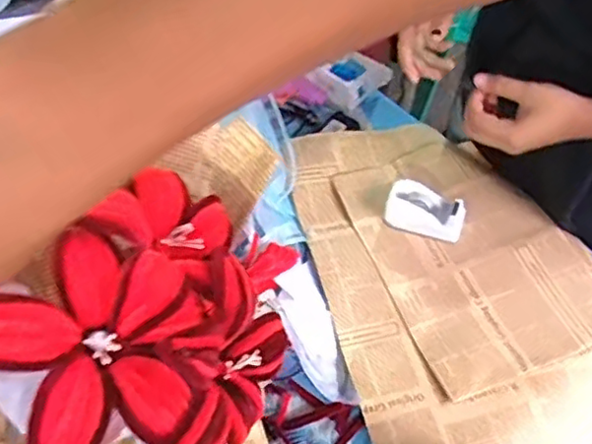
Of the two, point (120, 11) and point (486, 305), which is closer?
point (120, 11)

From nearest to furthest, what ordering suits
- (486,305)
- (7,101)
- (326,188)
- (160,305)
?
(7,101), (160,305), (486,305), (326,188)

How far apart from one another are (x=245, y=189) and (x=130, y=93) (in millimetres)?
243

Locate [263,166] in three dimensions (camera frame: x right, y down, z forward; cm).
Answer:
(-2.1, -3.5, 41.7)

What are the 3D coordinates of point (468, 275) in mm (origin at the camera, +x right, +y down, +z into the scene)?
(220, 68, 827)

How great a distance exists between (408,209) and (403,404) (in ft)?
0.824

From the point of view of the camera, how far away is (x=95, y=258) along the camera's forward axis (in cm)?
32.0

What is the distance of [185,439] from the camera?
319 mm

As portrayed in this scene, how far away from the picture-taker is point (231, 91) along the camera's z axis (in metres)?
0.188

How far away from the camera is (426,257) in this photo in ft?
2.760

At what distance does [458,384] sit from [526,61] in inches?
15.58

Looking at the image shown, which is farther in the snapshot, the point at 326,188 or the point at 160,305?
the point at 326,188

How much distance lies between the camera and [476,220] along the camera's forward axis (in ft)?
2.823

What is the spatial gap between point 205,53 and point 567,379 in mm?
696

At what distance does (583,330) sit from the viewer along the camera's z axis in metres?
0.780

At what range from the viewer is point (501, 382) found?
0.738m

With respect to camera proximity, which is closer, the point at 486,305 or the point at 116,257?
the point at 116,257

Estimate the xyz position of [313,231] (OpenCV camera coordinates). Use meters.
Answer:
(0.024, 0.013, 0.862)

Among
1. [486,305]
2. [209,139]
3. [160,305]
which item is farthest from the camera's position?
[486,305]

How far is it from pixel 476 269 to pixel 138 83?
0.715 m

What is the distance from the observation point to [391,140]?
94.1 centimetres

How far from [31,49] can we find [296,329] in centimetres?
60.7

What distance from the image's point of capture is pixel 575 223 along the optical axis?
843 millimetres
